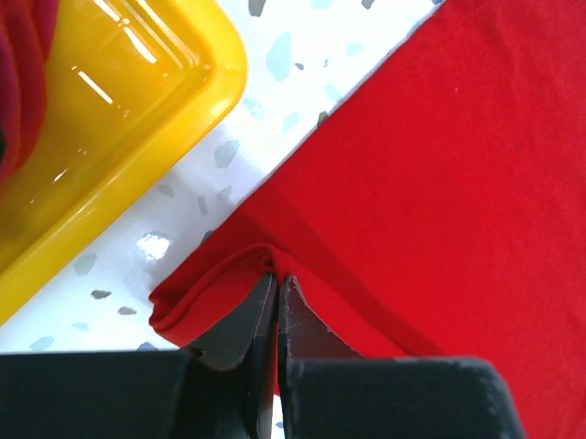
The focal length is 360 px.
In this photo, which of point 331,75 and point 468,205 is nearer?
point 331,75

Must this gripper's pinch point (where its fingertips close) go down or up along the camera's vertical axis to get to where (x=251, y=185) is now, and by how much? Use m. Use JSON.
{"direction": "up", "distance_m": 0.044}

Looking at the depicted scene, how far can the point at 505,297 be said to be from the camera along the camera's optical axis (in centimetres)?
29.7

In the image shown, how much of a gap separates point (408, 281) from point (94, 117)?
0.213 m

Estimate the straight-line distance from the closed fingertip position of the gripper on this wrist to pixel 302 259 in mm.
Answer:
70

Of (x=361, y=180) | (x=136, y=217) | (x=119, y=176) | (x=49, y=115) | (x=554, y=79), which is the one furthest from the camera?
(x=554, y=79)

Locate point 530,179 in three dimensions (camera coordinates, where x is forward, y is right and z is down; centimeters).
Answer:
(26.1, 17.1, -3.2)

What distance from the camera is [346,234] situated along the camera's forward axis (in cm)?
22.2

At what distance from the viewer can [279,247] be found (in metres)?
0.209

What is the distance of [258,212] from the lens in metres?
0.198

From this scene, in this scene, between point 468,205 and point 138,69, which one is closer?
point 138,69

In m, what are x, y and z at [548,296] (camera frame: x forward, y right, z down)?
(0.317, 0.223, 0.067)

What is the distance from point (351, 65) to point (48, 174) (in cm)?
15.6

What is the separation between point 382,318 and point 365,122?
13.9cm

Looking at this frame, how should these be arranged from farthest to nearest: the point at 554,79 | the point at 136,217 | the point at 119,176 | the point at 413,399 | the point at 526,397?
1. the point at 526,397
2. the point at 554,79
3. the point at 136,217
4. the point at 119,176
5. the point at 413,399

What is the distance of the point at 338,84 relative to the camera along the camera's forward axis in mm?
190

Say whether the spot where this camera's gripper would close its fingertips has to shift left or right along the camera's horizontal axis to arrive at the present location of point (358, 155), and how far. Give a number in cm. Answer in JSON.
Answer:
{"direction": "right", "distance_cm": 4.3}

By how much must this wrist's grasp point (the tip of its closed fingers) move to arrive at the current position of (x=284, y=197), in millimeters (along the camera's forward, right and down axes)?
(52, 0, -39)

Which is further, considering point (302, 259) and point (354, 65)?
point (302, 259)

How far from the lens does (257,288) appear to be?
0.123m

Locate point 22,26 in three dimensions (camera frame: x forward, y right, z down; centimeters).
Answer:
(11.8, -9.2, -6.5)

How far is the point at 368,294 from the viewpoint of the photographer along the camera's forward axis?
24.4cm

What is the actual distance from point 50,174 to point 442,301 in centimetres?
26.1

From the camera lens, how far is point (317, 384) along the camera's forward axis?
0.032 metres

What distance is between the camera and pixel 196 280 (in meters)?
0.197

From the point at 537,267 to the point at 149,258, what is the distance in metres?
0.302

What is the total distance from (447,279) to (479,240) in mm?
37
